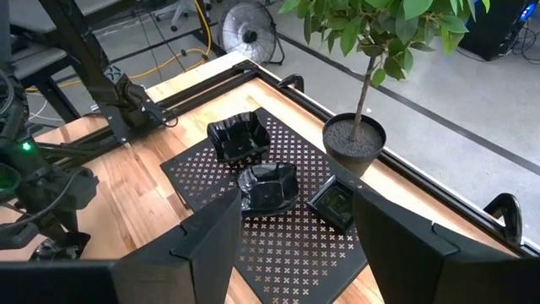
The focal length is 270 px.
The fingertips lie closer to one of the glossy black wavy-edged plate located at <239, 136> and the round black plant pot located at <357, 164>: the glossy black wavy-edged plate.
